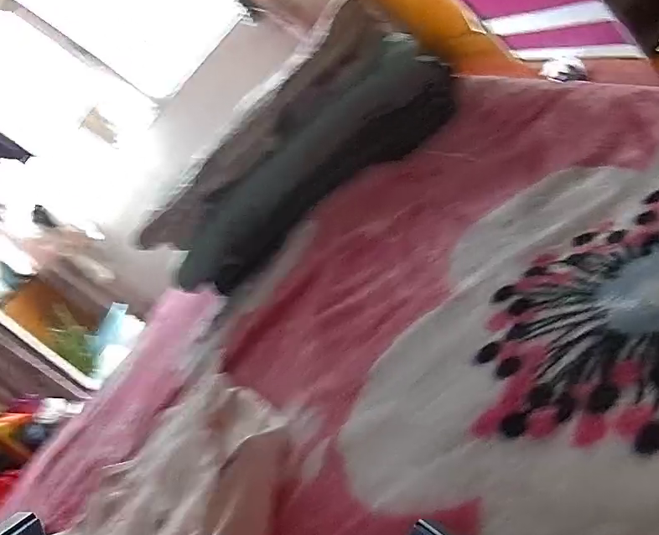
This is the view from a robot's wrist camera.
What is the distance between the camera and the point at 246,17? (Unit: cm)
Around 322.3 centimetres.
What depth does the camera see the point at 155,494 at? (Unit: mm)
Around 316 millimetres.
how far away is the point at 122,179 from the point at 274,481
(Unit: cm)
Around 339.7 centimetres.
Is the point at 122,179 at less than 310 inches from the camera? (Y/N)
Y.
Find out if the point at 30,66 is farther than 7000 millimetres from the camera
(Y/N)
N.
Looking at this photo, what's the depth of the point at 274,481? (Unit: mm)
Around 233 millimetres.
